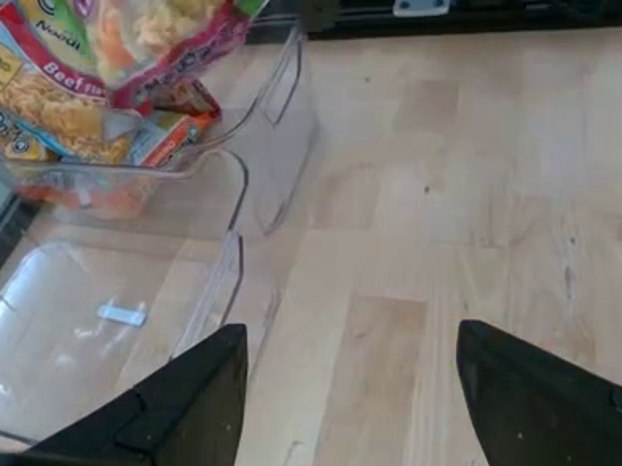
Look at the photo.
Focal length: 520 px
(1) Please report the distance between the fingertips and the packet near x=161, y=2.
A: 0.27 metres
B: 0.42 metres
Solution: A
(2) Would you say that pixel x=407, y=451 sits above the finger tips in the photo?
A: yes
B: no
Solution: B
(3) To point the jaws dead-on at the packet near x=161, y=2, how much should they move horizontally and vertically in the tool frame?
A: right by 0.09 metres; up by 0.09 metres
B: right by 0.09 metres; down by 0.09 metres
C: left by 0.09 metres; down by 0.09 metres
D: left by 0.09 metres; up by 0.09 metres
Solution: D
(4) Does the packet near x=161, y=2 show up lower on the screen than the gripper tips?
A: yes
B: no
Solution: B
